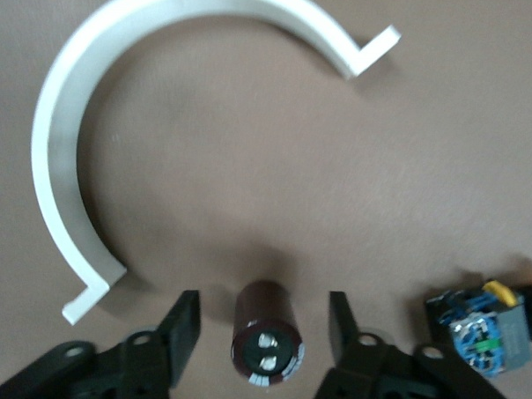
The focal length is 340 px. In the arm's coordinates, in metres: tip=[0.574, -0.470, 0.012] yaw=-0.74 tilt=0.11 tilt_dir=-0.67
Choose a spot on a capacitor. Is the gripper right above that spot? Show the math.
Capacitor: pixel (267, 348)
Where the gripper would land: (263, 320)
Gap right in the picture ≈ 0.001 m
Gap up in the picture ≈ 0.001 m
Picture right, in the arm's axes = (cos(yaw), sin(yaw)) = (cos(-0.74), sin(-0.74)) = (0.738, -0.674)
Picture up, in the arm's axes = (-sin(yaw), cos(yaw)) = (0.674, 0.738)
Move = gap right · picture right + gap up · picture up = 0.001 · (0.738, -0.674) + 0.001 · (0.674, 0.738) = (0.001, 0.000) m
New position = tip + move = (0.574, -0.470) + (0.001, 0.000) = (0.575, -0.470) m
Length of the move = √(0.001² + 0.000²) = 0.001 m
Lined up (within 0.02 m)? 0.001 < 0.02, so yes
